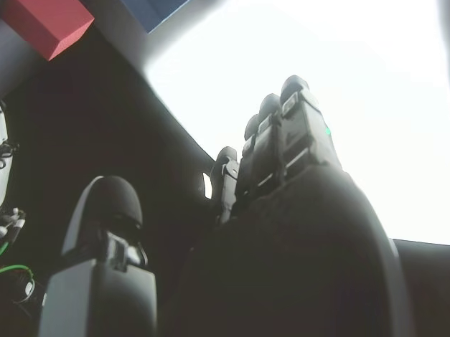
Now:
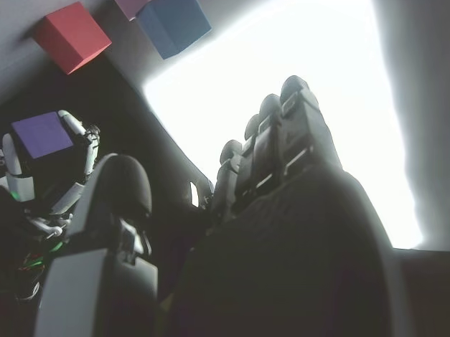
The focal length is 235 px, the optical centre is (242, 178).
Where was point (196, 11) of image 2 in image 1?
out of view
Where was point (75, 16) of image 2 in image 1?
out of view
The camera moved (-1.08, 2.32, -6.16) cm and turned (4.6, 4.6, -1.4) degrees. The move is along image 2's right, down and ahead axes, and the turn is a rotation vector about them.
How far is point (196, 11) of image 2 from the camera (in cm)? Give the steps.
Match in image 1: out of view, so can't triangulate
Depth ≈ 25.8 cm
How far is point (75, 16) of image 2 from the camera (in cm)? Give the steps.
Match in image 1: out of view, so can't triangulate
Depth ≈ 34.0 cm
